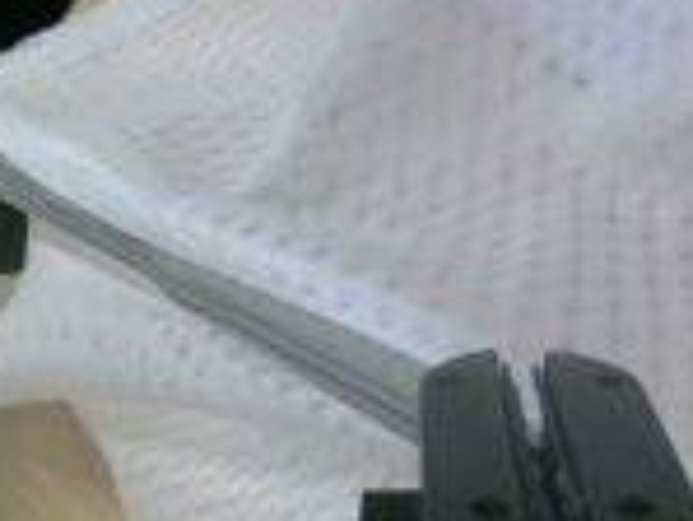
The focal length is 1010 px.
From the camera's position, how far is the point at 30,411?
0.35 meters

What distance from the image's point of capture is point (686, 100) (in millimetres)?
189

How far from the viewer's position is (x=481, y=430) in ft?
0.29

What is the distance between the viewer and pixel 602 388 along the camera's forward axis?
0.10m

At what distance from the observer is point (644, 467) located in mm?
78
